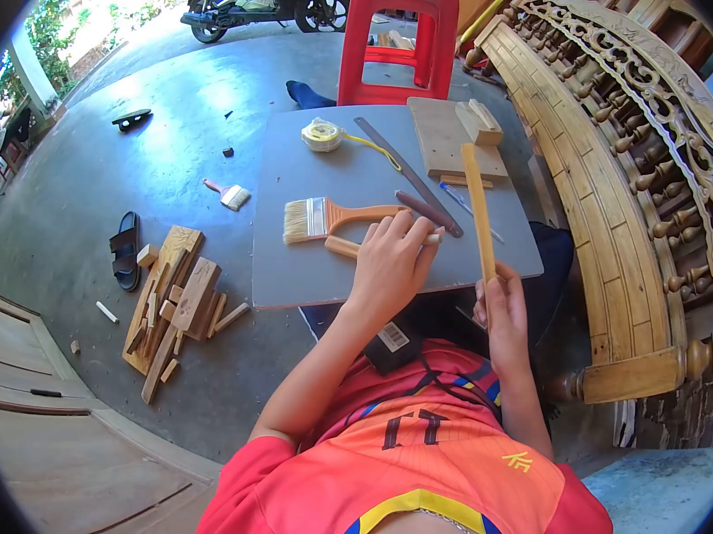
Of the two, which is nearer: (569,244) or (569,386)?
(569,386)

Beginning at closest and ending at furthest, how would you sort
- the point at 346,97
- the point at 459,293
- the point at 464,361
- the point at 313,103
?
the point at 464,361, the point at 459,293, the point at 346,97, the point at 313,103

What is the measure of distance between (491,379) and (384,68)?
1.239 m

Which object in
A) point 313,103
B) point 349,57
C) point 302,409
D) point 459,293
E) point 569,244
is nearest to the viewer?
point 302,409

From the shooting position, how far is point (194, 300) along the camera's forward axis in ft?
1.701

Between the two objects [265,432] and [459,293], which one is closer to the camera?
[265,432]

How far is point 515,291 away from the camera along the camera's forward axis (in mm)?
306

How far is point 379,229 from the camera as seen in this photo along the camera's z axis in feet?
1.087

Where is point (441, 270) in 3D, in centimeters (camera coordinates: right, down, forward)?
(12.1, 0.5, 38.2)

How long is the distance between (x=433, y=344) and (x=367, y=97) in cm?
68.3

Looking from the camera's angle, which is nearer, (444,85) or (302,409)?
(302,409)

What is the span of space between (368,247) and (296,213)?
0.129 m

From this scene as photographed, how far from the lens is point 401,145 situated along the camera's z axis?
0.460m

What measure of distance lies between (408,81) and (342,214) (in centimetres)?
93.2

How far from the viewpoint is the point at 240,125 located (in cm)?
81.3

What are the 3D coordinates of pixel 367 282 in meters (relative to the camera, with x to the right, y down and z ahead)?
(0.013, 0.018, 0.320)

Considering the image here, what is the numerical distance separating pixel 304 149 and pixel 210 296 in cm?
37.0

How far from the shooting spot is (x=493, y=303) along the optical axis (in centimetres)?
28.5

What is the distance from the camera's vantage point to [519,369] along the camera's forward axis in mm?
278

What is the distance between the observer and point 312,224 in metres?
0.387

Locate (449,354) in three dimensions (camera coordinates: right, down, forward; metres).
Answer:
(0.137, 0.130, 0.377)

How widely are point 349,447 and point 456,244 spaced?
0.320m

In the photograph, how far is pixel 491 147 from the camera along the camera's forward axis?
445 millimetres
